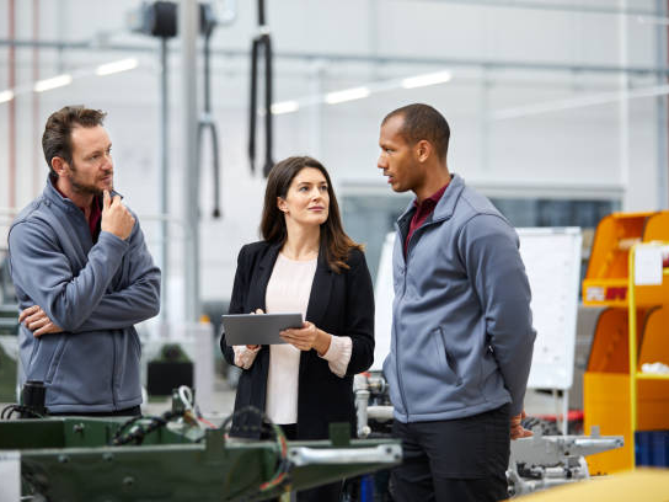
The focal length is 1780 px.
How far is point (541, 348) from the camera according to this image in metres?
7.83

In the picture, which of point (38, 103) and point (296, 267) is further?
point (38, 103)

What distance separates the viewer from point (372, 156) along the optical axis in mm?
19507

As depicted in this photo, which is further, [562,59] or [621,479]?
[562,59]

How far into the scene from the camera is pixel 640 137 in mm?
20845

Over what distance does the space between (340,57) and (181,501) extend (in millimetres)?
16673

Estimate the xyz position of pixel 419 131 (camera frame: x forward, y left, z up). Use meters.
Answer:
(4.34, -0.21, 0.29)

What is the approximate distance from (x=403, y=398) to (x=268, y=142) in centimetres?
509

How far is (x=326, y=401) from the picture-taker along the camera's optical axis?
4.56 m

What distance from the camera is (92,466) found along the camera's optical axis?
10.3 ft

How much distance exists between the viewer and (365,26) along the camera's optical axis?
1984 centimetres

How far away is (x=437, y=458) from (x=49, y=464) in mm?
1252

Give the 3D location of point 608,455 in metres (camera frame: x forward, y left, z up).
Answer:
(7.76, -1.19, -0.89)

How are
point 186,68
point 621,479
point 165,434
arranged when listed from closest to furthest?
point 621,479 < point 165,434 < point 186,68

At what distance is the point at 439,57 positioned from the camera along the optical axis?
66.0 feet

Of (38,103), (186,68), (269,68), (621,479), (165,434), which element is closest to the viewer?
(621,479)

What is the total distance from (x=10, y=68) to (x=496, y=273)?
1459 centimetres

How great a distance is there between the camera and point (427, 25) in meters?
20.1

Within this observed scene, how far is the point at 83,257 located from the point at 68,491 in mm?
1382

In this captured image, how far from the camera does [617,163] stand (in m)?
20.7

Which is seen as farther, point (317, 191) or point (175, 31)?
point (175, 31)

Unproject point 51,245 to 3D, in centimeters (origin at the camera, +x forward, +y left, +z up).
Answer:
(434, 69, 1)

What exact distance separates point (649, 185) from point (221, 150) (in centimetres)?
514
